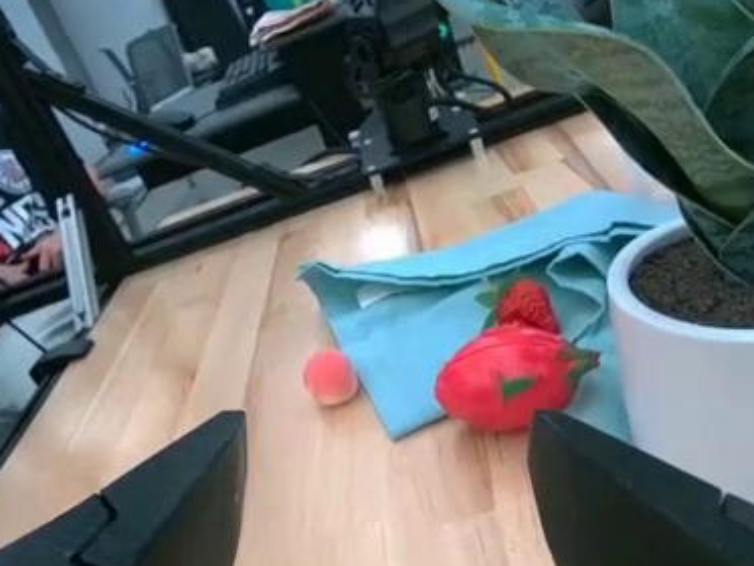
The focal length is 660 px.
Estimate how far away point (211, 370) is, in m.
0.49
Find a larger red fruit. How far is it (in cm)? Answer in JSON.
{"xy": [514, 372], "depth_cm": 29.3}
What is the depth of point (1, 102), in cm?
64.5
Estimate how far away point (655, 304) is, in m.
0.24
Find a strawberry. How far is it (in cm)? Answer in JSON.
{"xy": [518, 306], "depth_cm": 37.6}
